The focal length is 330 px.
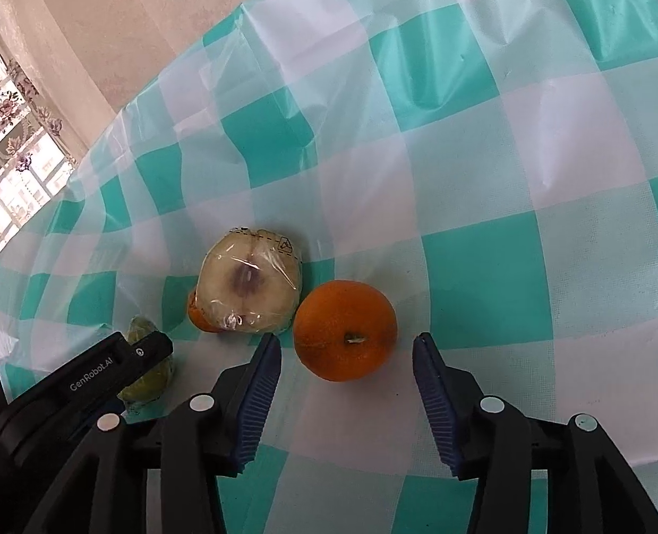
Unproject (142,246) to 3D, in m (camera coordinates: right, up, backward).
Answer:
(-0.183, 0.020, -0.284)

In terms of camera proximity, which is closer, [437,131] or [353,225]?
[437,131]

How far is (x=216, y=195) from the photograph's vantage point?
0.741 feet

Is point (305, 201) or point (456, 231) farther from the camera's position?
point (305, 201)

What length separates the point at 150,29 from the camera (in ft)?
1.911

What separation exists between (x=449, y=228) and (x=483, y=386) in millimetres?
73

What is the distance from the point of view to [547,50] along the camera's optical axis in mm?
102

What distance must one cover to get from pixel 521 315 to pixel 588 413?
5.1cm

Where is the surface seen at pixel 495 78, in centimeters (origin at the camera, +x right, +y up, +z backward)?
(7.8, 9.0, -12.2)

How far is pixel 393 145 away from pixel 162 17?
2.755 ft

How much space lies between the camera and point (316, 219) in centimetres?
19.8

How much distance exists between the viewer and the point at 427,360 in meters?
0.100

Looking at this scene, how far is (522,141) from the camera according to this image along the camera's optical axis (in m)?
0.120

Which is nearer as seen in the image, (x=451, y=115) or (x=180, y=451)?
(x=180, y=451)

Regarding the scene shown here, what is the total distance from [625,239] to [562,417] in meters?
0.075

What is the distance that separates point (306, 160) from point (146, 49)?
2.523 ft

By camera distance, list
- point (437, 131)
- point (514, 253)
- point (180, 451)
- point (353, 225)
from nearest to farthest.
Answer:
point (180, 451) < point (514, 253) < point (437, 131) < point (353, 225)

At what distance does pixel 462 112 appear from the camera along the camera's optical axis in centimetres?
13.6

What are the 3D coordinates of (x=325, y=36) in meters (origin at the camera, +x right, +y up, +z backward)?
(-0.003, 0.126, -0.147)

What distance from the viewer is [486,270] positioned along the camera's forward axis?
0.436ft

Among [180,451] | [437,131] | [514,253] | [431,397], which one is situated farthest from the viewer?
[437,131]

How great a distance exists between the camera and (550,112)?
0.109 m

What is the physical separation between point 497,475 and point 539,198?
0.376 ft
